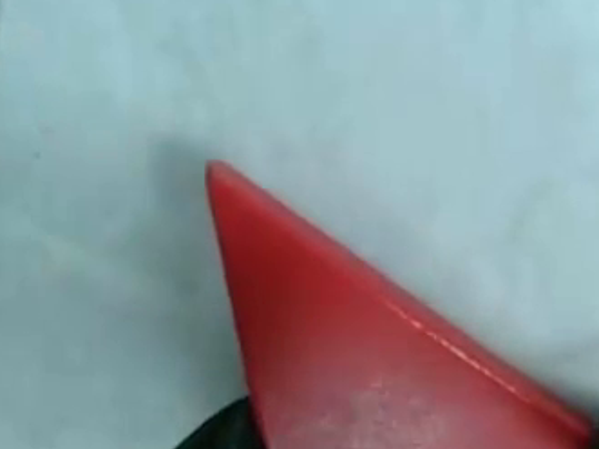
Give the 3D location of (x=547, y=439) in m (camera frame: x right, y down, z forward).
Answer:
(0.039, 0.033, 0.122)

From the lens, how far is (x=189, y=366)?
0.133 meters

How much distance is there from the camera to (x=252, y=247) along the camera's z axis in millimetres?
120

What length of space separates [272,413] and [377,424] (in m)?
0.016

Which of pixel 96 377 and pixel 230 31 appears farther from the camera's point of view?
pixel 96 377

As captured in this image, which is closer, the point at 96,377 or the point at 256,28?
the point at 256,28

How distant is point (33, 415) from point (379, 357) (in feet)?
0.198

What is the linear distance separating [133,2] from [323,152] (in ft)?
0.103

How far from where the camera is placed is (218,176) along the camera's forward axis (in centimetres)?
11.8

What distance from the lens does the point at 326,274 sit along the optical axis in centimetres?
12.1

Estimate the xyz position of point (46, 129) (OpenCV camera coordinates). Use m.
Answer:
(-0.035, -0.013, 0.122)

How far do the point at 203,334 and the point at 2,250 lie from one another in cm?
3.2

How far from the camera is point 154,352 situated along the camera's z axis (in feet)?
0.437

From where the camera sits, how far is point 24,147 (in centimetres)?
12.3

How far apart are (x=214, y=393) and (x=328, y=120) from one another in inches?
1.95

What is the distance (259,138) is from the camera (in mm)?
119

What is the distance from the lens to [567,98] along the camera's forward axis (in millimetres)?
111

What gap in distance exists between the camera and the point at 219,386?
0.134 m

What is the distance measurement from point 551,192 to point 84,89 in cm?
6.7

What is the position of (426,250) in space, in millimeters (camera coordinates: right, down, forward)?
(19, 4, 122)
